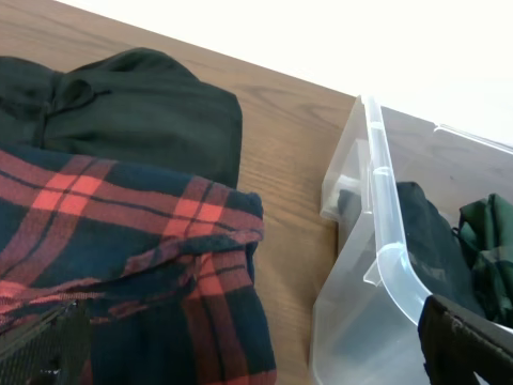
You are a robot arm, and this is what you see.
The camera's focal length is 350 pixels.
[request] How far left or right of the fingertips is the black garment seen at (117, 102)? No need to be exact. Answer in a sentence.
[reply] The lateral move that lines the hand up with the black garment seen at (117, 102) is 5 inches to the left.
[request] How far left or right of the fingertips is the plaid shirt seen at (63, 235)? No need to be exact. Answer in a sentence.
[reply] The lateral move that lines the hand up with the plaid shirt seen at (63, 235) is 4 inches to the left.
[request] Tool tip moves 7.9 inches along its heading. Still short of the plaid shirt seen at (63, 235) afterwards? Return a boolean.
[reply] False
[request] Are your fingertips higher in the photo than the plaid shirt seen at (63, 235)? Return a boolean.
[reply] False.
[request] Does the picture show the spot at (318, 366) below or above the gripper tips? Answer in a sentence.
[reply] The spot at (318, 366) appears below the gripper tips in the picture.
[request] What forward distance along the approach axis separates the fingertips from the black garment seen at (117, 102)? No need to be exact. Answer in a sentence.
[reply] The axial distance from the jaws to the black garment seen at (117, 102) is 10 inches.
